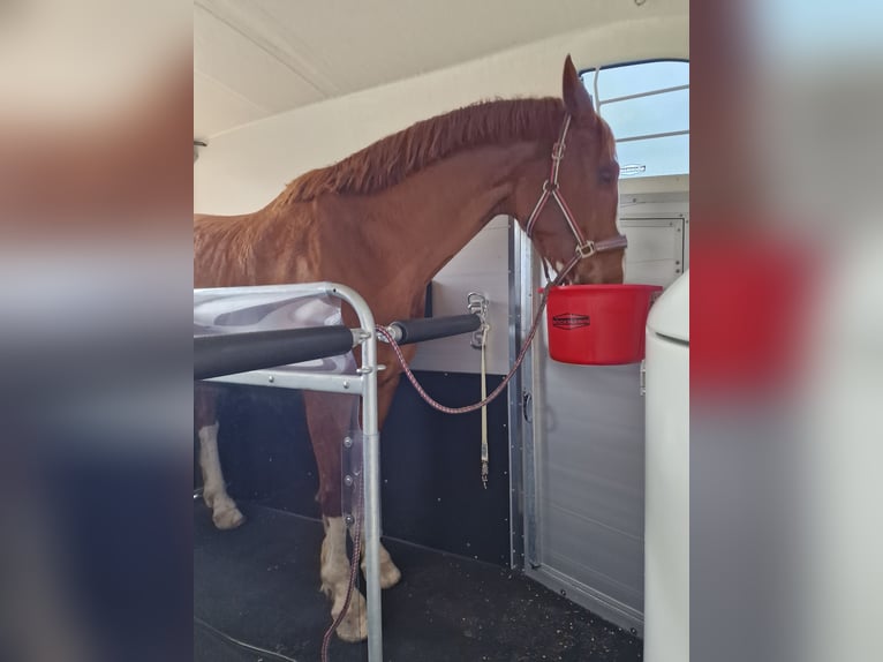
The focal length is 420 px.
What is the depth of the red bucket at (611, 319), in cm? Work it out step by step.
Endpoints: (548, 294), (660, 294)
Real size ≈ 26.1 cm
Size in pixels = 660 − 548 = 112 px
Distance = focal length × real size ÷ size in pixels = 420 × 26.1 ÷ 112 = 97.9 cm
